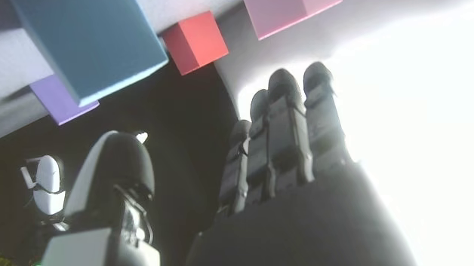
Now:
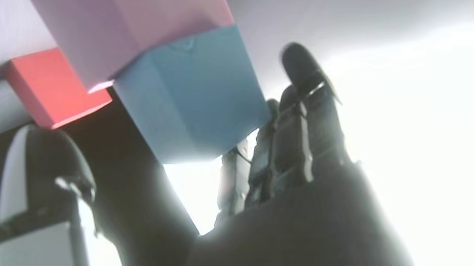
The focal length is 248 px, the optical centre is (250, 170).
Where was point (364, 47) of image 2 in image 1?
[419, 10]
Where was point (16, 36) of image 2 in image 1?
[194, 6]
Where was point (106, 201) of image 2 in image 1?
[189, 143]
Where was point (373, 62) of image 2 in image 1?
[424, 20]
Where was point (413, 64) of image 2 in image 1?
[452, 21]
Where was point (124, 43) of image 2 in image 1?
[298, 11]
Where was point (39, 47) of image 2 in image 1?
[195, 13]
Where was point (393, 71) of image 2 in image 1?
[438, 27]
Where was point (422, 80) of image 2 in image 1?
[458, 33]
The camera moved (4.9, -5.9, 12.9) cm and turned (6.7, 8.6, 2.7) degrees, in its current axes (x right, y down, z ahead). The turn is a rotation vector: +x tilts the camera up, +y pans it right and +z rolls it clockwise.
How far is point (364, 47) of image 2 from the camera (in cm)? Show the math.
In image 1: (419, 10)
Lens distortion: small
With the camera's turn undone = (419, 10) rotated by (-6.7, -8.6, -2.7) degrees = (355, 53)
Parallax in x = 355 − 364 = -9 px, too small to triangulate
Depth ≈ 19.3 cm
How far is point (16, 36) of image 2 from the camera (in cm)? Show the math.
In image 1: (194, 6)
Lens distortion: too large to triangulate
Depth ≈ 17.3 cm
